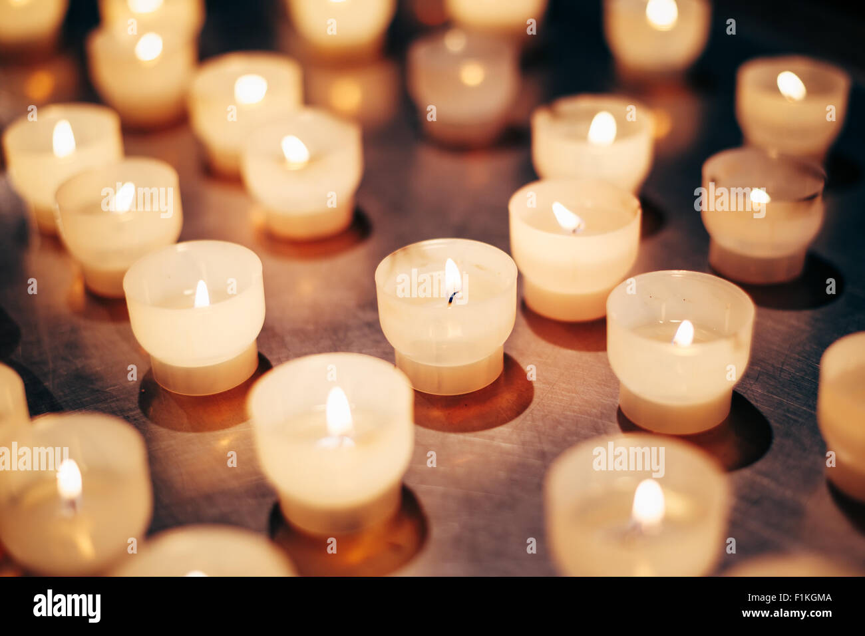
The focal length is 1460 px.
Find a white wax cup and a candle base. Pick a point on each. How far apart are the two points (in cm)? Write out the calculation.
White wax cup: at (334, 440), depth: about 51.6 cm
Candle base: at (674, 413), depth: about 53.4 cm
Gap across the image: about 12.4 cm
Depth gap = 53.4 - 51.6 = 1.8 cm
Straight-line distance = sqrt(gap across the image^2 + depth gap^2) = sqrt(12.4^2 + 1.8^2) = 12.5 cm
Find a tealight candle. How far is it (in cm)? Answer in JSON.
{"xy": [636, 507], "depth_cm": 48.3}
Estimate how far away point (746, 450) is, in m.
0.53
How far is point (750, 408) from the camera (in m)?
0.55
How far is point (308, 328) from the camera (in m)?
0.61
